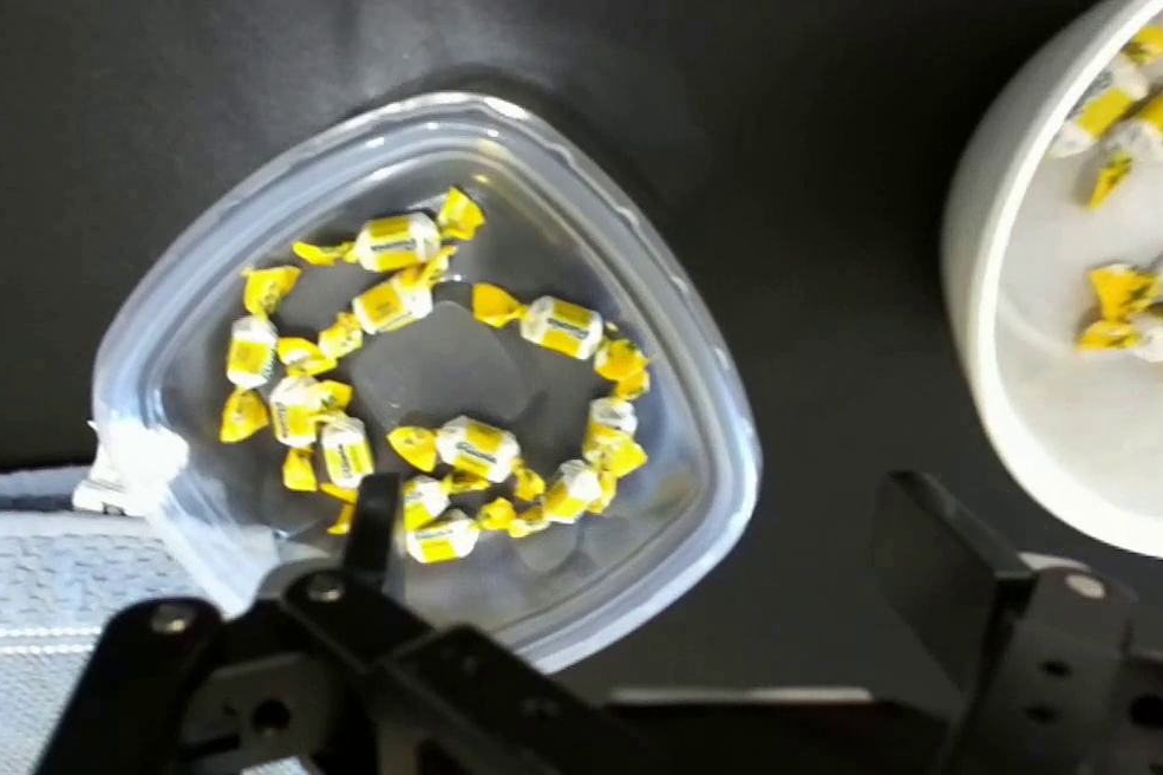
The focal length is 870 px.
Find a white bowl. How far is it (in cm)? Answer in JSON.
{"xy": [1110, 429], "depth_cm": 26.2}
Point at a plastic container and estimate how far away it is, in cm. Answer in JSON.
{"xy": [559, 588], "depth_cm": 32.7}
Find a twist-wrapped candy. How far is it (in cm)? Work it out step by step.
Position in the image: (397, 243)
Edges: (327, 264), (481, 210)
Apparent size = √((481 - 327)² + (264 - 210)²) = 163 px
Real size ≈ 5.4 cm
Depth = focal length × real size / apparent size = 870 × 5.4 / 163 = 28.8 cm
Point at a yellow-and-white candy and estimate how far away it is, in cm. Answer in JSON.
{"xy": [444, 539], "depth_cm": 31.4}
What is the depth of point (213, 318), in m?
0.296
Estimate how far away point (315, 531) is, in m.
0.322
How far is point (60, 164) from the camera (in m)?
0.277
